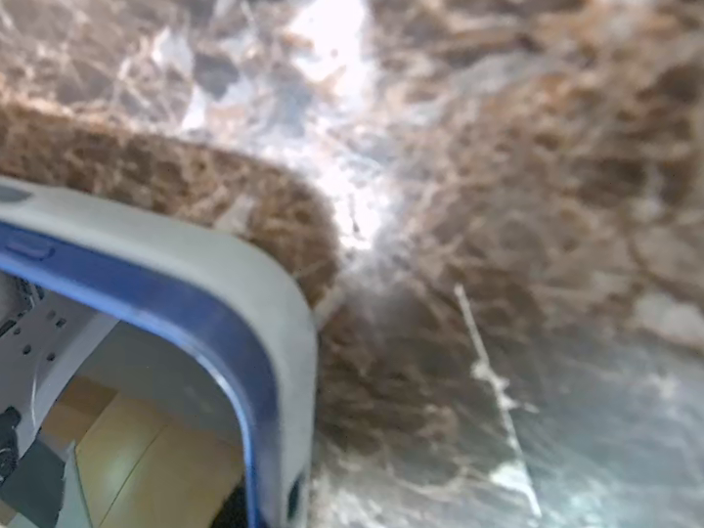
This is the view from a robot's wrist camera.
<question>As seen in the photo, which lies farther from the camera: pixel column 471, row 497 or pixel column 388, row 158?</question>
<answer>pixel column 471, row 497</answer>
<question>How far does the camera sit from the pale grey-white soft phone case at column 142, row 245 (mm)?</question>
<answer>82 mm</answer>
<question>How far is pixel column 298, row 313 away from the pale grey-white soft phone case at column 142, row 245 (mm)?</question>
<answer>22 mm</answer>
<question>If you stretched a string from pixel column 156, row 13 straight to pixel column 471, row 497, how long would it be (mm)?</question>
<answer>73 mm</answer>
